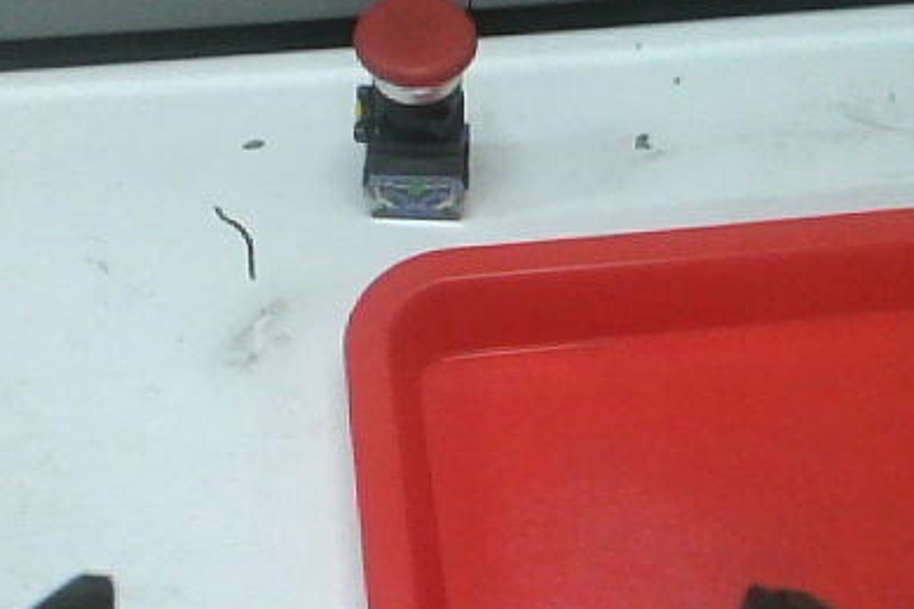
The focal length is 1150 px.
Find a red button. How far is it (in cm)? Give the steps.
Pixel: (415, 40)
Edges: (355, 40), (476, 40)
Size in the image = 476 − 355 = 121 px
True size ≈ 3.8 cm
Distance = focal length × true size ÷ size in the image = 1150 × 3.8 ÷ 121 = 36.1 cm
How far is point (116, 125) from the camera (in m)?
0.433
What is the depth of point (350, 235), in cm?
41.1
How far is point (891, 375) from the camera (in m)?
0.385
